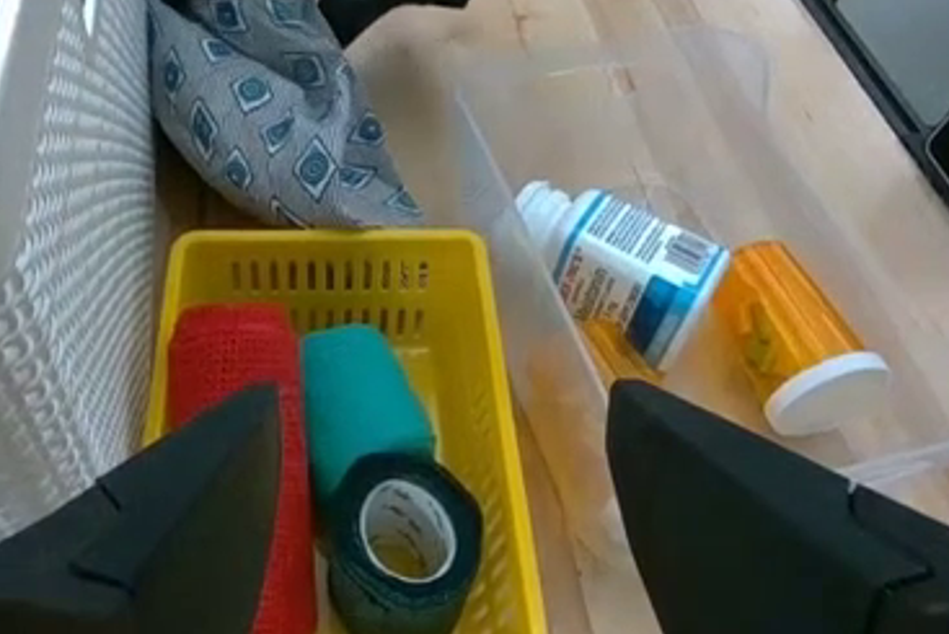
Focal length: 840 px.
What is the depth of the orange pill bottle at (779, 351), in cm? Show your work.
True size ≈ 4.5 cm
Endpoints: (745, 381), (834, 305)
Size in pixels = sqrt((834 - 745)^2 + (381 - 305)^2) = 117 px
Depth = focal length * true size / size in pixels = 840 * 4.5 / 117 = 32.3 cm
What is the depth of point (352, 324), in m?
0.34
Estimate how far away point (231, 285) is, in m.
0.32
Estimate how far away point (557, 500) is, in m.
0.32
